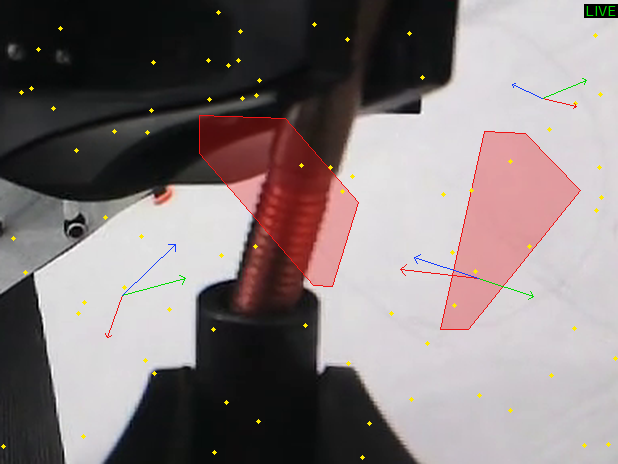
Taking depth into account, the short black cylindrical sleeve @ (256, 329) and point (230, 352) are 0.5 centimeters apart.
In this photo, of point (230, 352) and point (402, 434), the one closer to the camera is point (230, 352).
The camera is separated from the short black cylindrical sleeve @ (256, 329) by 10.3 centimeters.
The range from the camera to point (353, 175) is 57.6 centimeters.
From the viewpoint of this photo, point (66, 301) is 62.6 centimeters away.
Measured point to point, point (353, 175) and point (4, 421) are 30.7 centimeters apart.
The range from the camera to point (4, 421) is 56.1 centimeters.
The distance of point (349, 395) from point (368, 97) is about 3.9 centimeters.
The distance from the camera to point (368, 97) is 10.4 centimeters.
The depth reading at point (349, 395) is 10.7 centimeters.
